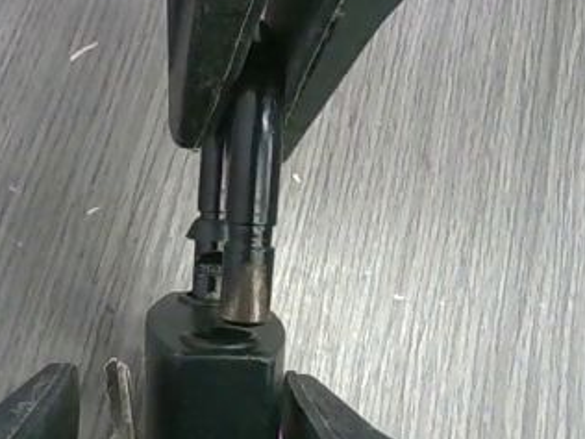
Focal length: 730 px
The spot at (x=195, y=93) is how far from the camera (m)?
Looks like 0.12 metres.
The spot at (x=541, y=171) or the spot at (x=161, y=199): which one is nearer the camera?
The spot at (x=161, y=199) is nearer.
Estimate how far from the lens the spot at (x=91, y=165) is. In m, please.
Its depth is about 0.19 metres.
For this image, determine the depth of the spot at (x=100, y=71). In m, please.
Roughly 0.21 metres.
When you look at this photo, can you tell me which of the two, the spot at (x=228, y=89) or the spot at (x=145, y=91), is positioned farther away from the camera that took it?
Looks like the spot at (x=145, y=91).
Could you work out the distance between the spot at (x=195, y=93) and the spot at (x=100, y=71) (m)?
They're about 0.10 metres apart.
